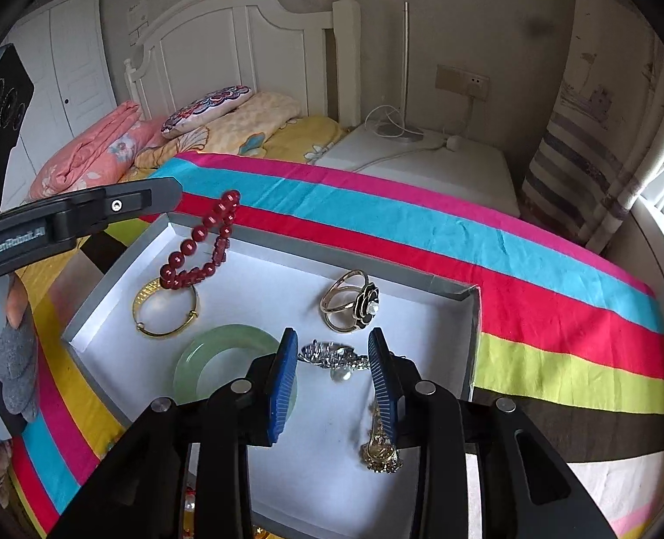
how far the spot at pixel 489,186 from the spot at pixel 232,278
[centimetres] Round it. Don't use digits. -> Sixty-three centimetres
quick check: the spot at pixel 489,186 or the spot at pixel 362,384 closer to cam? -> The spot at pixel 362,384
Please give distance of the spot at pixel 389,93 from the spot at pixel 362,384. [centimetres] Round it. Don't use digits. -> Ninety-four centimetres
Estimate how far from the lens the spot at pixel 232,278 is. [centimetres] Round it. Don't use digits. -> Twenty-one centimetres
